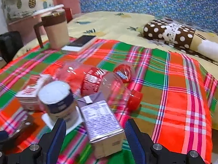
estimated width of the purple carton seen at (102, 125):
3cm
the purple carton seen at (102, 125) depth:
13cm
